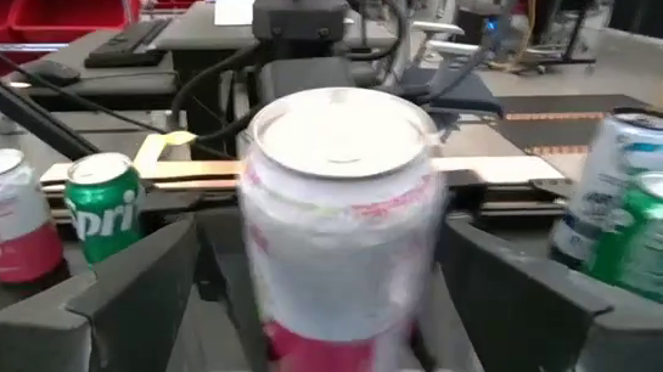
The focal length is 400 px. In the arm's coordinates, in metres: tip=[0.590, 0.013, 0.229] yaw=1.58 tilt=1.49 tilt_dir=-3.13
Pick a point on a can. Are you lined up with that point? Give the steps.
Can: at (337, 193)
Spot straight below the gripper: (319, 237)
Error right in the image ≈ 0.005 m
Error up in the image ≈ 0.002 m
Image right, in the arm's axes = (cos(yaw), sin(yaw)) = (cos(1.58), sin(1.58)) = (-0.009, 1.000)
Image up, in the arm's axes = (-sin(yaw), cos(yaw)) = (-1.000, -0.009)
Move = error right · image right + error up · image up = 0.005 · (-0.009, 1.000) + 0.002 · (-1.000, -0.009) = (-0.002, 0.005) m
New position = tip + move = (0.590, 0.013) + (-0.002, 0.005) = (0.588, 0.018) m
Length of the move = √((-0.002)² + 0.005²) = 0.005 m
Lined up (within 0.02 m)? 0.005 < 0.02, so yes
